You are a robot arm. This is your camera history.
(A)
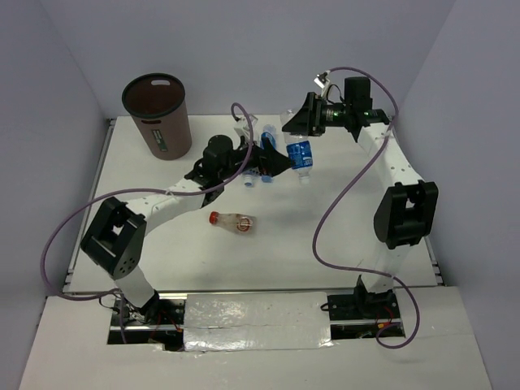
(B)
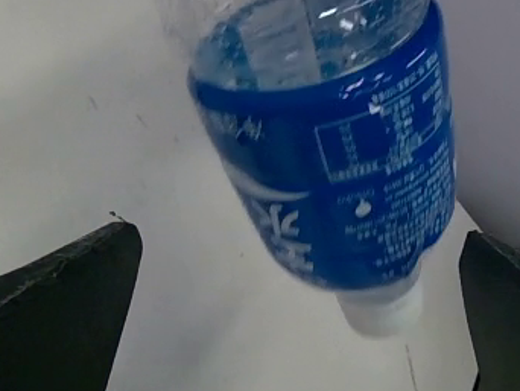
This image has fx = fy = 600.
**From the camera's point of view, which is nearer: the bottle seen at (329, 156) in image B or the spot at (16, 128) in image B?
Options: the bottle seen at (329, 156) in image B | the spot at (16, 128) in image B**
the bottle seen at (329, 156) in image B

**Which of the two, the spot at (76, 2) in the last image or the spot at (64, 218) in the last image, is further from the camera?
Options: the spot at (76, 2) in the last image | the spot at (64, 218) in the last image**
the spot at (76, 2) in the last image

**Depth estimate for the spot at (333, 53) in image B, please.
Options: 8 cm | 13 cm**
13 cm

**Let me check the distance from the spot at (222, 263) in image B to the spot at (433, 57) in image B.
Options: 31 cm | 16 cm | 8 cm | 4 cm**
31 cm

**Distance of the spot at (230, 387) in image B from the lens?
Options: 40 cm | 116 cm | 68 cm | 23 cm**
40 cm

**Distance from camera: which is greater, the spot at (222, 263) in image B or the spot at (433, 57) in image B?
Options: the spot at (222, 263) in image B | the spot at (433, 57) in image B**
the spot at (222, 263) in image B

